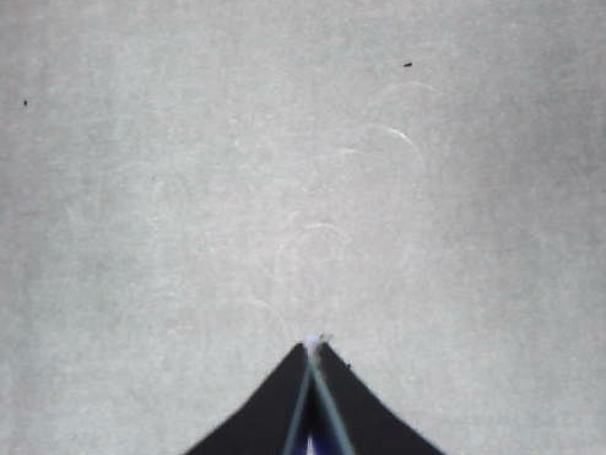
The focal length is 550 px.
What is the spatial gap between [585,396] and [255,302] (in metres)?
0.187

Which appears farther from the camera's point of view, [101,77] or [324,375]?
[101,77]

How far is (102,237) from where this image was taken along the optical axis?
34.2 centimetres

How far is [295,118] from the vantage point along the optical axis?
1.129 feet

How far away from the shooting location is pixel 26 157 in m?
0.360

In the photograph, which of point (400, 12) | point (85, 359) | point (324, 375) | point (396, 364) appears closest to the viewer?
point (324, 375)

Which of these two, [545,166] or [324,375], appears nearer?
[324,375]

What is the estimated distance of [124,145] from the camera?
354 mm

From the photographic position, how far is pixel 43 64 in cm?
37.4

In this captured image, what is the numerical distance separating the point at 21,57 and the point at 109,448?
0.849 ft

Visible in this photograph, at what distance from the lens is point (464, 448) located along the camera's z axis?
290 mm

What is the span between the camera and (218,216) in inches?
13.25

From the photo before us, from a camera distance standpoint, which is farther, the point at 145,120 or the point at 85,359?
the point at 145,120

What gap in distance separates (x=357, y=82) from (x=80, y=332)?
0.225 meters

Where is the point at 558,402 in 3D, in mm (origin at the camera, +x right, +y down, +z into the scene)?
(136, 94, 290)

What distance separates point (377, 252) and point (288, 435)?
23.9cm

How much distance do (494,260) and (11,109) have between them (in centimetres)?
31.8

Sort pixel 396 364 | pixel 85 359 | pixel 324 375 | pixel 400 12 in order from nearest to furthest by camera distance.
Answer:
1. pixel 324 375
2. pixel 396 364
3. pixel 85 359
4. pixel 400 12

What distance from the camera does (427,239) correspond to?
0.318 m

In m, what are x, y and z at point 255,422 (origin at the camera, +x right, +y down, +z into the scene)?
(-0.008, 0.032, 0.089)

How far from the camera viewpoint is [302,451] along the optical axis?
10.4 centimetres

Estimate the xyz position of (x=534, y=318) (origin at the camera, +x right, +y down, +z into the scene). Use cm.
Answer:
(12.7, 5.0, 30.1)

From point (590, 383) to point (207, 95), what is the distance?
0.278 m
